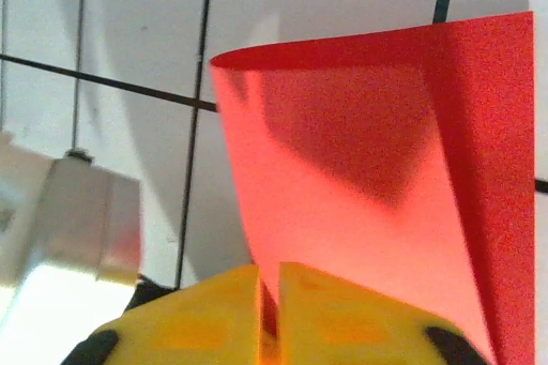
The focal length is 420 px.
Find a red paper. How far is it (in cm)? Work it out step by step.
Position in the image: (362, 136)
Edge pixels: (239, 199), (532, 196)
Size in pixels = sqrt((532 - 239)^2 + (199 - 196)^2) = 293 px
True size ≈ 10.6 cm
Depth = focal length * true size / size in pixels = 420 * 10.6 / 293 = 15.2 cm
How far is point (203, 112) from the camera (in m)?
0.19
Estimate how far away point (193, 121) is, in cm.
19.7
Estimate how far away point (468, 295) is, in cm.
13.0
